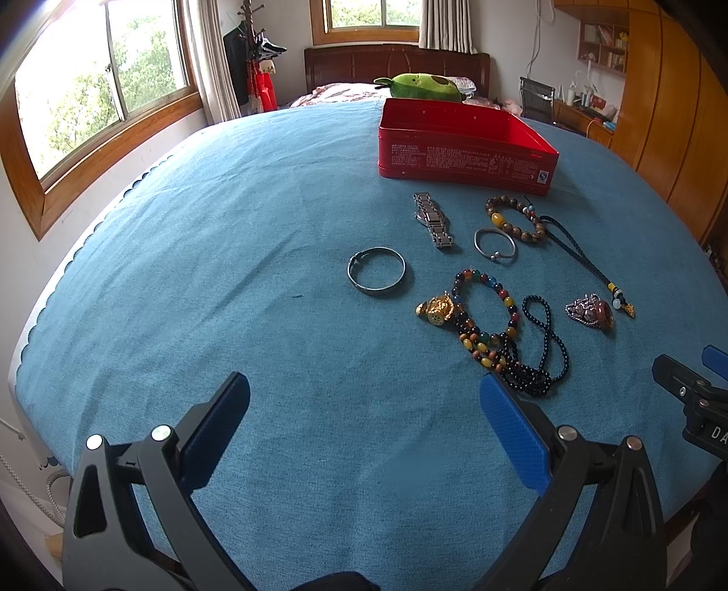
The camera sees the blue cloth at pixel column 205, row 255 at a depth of 10.3 inches.
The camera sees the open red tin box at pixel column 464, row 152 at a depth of 11.8 inches.
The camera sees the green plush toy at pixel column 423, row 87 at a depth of 20.9 inches.
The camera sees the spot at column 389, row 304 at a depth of 8.5 inches.
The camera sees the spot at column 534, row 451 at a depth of 2.4 inches.
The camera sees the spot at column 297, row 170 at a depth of 14.5 inches.
